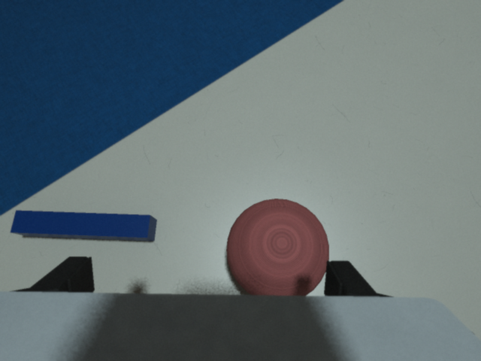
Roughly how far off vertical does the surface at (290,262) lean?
67 deg.

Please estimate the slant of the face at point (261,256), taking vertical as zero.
67 deg.

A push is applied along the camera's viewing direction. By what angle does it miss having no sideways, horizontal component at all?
18 deg.

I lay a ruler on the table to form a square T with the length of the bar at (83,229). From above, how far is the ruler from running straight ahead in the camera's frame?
2 deg.

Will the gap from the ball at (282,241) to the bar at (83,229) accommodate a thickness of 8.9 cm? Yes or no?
No.

